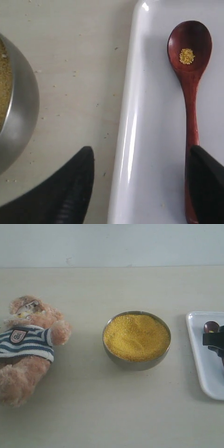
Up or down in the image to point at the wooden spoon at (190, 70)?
up
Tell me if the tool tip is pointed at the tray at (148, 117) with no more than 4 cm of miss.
yes
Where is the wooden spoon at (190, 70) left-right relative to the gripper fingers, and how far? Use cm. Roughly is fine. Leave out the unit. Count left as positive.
-5
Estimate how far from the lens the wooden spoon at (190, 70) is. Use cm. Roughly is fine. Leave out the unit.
22
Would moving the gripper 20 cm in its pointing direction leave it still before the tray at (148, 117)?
no
